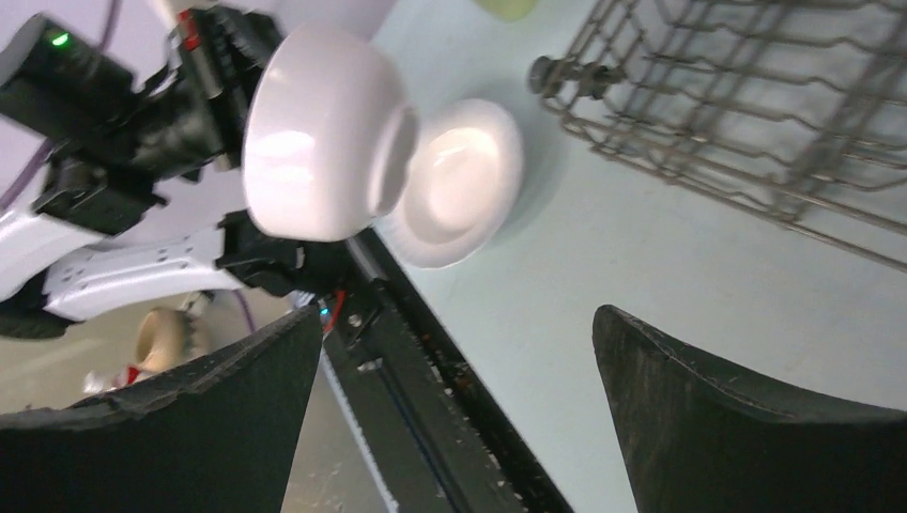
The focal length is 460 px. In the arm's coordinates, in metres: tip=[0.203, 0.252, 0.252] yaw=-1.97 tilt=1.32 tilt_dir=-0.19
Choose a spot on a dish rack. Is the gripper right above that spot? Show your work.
Dish rack: pixel (735, 95)
Spot straight below the gripper: (671, 376)
Offset right in the picture ≈ 0.081 m
Offset up in the picture ≈ 0.204 m
Picture right, in the arm's axes = (cos(yaw), sin(yaw)) = (cos(-1.97), sin(-1.97)) = (-0.389, -0.921)
Picture up, in the arm's axes = (-sin(yaw), cos(yaw)) = (0.921, -0.389)
Move = offset right × picture right + offset up × picture up = 0.081 × (-0.389, -0.921) + 0.204 × (0.921, -0.389) = (0.156, -0.154) m
Target = tip + move = (0.203, 0.252) + (0.156, -0.154) = (0.359, 0.098) m
Length of the move = √(0.156² + (-0.154)²) = 0.219 m
Lined up (within 0.02 m)? 0.219 ≥ 0.02, so no
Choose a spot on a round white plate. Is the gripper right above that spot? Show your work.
Round white plate: pixel (464, 182)
Spot straight below the gripper: (671, 376)
Offset right in the picture ≈ -0.181 m
Offset up in the picture ≈ 0.221 m
Picture right, in the arm's axes = (cos(yaw), sin(yaw)) = (cos(-1.97), sin(-1.97)) = (-0.389, -0.921)
Picture up, in the arm's axes = (-sin(yaw), cos(yaw)) = (0.921, -0.389)
Move = offset right × picture right + offset up × picture up = -0.181 × (-0.389, -0.921) + 0.221 × (0.921, -0.389) = (0.274, 0.081) m
Target = tip + move = (0.203, 0.252) + (0.274, 0.081) = (0.477, 0.333) m
Length of the move = √(0.274² + 0.081²) = 0.286 m
Lined up (within 0.02 m)? 0.286 ≥ 0.02, so no
